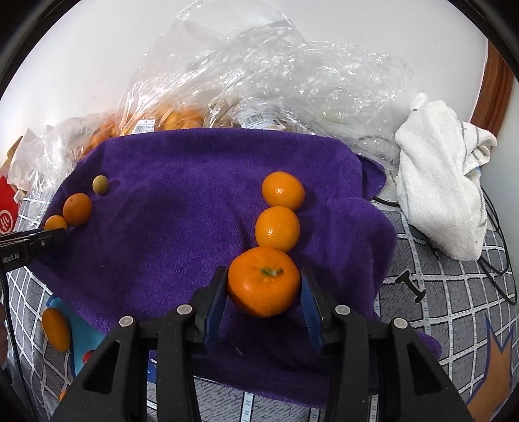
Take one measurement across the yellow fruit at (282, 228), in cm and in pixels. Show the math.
Physical size ≈ 3.0 cm
Endpoints: (256, 222), (299, 233)
Size in pixels = √((299 − 256)² + (233 − 222)²) = 44 px
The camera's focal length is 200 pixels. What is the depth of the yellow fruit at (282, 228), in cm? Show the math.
Distance = focal length × physical size ÷ size in pixels = 200 × 3.0 ÷ 44 = 13.6 cm
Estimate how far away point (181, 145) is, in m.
0.206
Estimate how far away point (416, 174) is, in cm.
15.0
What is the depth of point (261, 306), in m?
0.096
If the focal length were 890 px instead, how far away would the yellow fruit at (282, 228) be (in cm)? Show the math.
Distance = focal length × physical size ÷ size in pixels = 890 × 3.0 ÷ 44 = 60.7 cm
